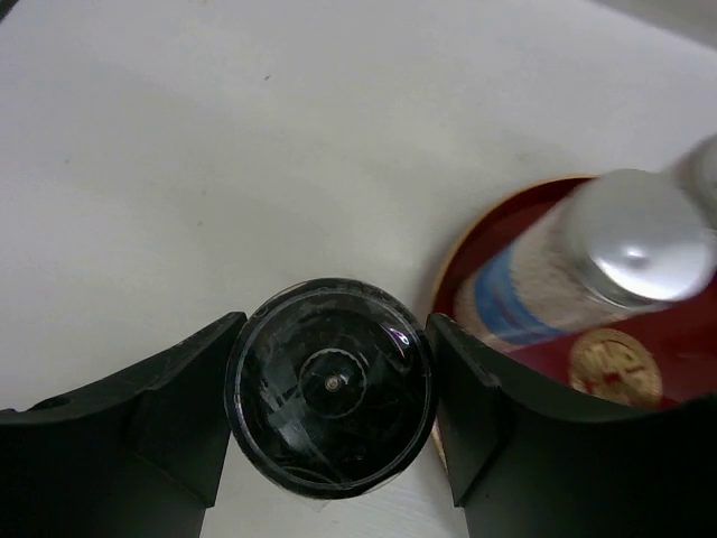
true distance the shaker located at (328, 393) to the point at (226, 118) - 28 cm.
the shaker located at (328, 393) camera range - 13 cm.
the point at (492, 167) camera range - 35 cm.
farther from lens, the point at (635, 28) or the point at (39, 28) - The point at (635, 28).
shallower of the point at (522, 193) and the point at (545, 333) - The point at (545, 333).
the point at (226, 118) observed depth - 34 cm.
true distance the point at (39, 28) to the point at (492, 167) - 37 cm.
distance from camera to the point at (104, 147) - 32 cm.
